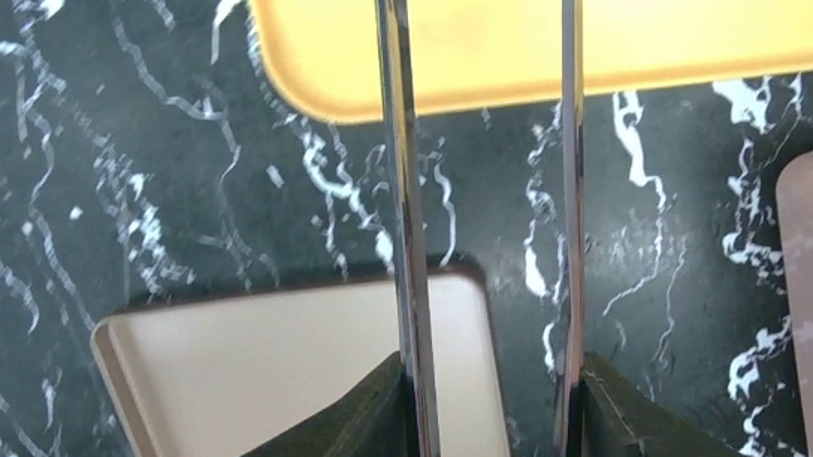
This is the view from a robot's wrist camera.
**Question:** Tell me whether the yellow tray at (614, 5) is left or right of the end effector.
**Answer:** right

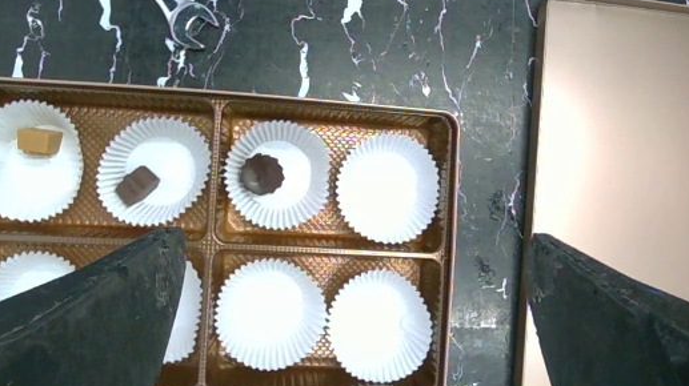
**Question:** Tell me whether the flat copper-brown rectangular lid is left or right of the end effector.
**Answer:** right

